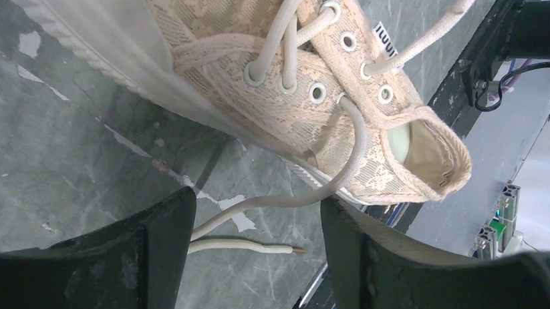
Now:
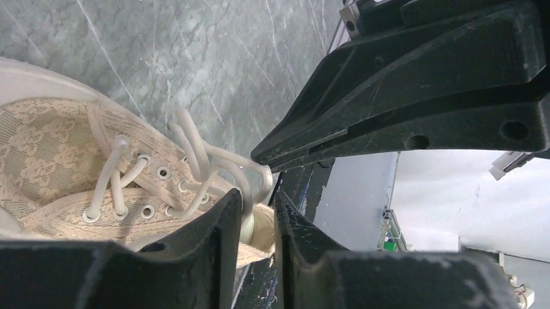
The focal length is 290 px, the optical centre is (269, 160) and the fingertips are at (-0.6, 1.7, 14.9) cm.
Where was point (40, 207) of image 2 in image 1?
[197, 39]
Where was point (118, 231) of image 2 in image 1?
[280, 111]
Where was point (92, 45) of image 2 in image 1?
out of view
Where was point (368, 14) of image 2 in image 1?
out of view
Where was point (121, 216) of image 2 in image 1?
[287, 90]
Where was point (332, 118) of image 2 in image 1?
out of view
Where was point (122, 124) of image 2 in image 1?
out of view
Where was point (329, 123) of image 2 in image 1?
out of view
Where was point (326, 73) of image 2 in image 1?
out of view
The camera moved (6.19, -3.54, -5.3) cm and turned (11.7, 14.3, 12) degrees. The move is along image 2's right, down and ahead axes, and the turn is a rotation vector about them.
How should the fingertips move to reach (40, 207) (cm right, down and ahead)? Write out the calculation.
In image 1: (197, 39)
Lens distortion: small
With the camera's turn undone = (197, 39) rotated by (-11.7, -14.3, -12) degrees = (101, 121)
Disparity in y = 121 − 207 = -86 px
Pixels from centre = 121 − 160 = -39 px
Depth = (focal length × move down − pixels from centre × move ahead) ÷ disparity = (290 × (-3.54) − (-39) × (-5.3)) ÷ (-86) = (-1026.6 − 206.7) ÷ (-86) = -1233.3 ÷ (-86) = 14.3 cm
Right of the camera ≈ -11.5 cm
Down from the camera ≈ 2.4 cm
Offset = (right, down, depth) − fingertips = (-11.5, 2.4, 14.3) − (-0.6, 1.7, 14.9) = (-10.9, 0.7, -0.6) cm
Is that point where the fingertips would close? no
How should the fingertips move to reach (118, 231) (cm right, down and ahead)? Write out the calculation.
In image 1: (280, 111)
Lens distortion: small
With the camera's turn undone = (280, 111) rotated by (-11.7, -14.3, -12) degrees = (203, 177)
Disparity in x = 203 − 118 = 85 px
Pixels from centre = 203 − 269 = -66 px
Depth = (focal length × move right − pixels from centre × move ahead) ÷ disparity = (290 × 6.19 − (-66) × (-5.3)) ÷ 85 = (1795.1 − 349.8) ÷ 85 = 1445.3 ÷ 85 = 17.0 cm
Right of the camera = (x − centre x) × depth ÷ focal length = (118 − 269) × 17.0 ÷ 290 = -8.9 cm
Down from the camera = (y − centre y) × depth ÷ focal length = (231 − 160) × 17.0 ÷ 290 = 4.2 cm
Offset = (right, down, depth) − fingertips = (-8.9, 4.2, 17.0) − (-0.6, 1.7, 14.9) = (-8.3, 2.5, 2.1) cm
Is that point where the fingertips would close? no
